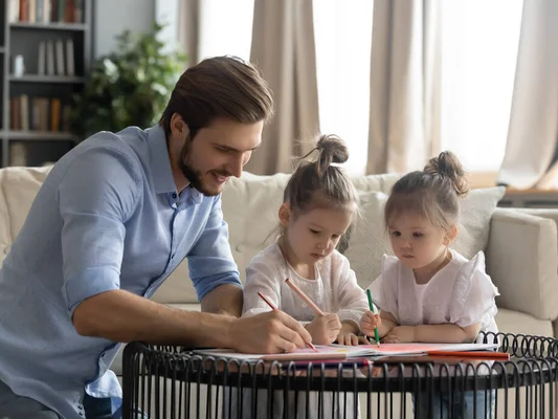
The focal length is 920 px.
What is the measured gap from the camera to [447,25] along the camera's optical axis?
4742mm

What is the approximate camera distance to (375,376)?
1239 mm

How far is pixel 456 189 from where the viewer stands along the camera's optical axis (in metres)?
1.85

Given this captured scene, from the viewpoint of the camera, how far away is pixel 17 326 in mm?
1721

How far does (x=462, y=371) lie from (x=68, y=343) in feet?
2.58

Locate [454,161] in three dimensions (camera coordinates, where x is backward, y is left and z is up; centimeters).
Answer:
(-186, -36, 10)

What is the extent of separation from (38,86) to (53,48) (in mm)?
307

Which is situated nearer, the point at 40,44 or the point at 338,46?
the point at 338,46

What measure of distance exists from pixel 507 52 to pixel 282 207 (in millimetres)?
3047

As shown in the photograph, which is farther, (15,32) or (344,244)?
(15,32)

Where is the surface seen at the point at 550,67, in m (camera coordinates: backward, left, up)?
(-4.37, -1.30, 0.68)

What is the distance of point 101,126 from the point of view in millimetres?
5742

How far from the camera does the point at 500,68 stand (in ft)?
15.2

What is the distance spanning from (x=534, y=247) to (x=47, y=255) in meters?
1.87

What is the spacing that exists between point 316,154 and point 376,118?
115 inches

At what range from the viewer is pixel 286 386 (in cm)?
124

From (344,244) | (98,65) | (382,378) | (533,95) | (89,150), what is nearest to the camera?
(382,378)

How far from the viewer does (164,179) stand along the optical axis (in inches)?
68.0

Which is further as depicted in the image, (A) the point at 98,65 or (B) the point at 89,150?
(A) the point at 98,65

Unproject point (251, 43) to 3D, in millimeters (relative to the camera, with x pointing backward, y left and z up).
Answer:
(-5283, 157, 956)

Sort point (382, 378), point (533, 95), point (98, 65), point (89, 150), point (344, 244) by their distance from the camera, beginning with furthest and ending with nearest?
point (98, 65), point (533, 95), point (344, 244), point (89, 150), point (382, 378)

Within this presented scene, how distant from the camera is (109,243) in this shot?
4.99 ft

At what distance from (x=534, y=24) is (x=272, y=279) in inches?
119
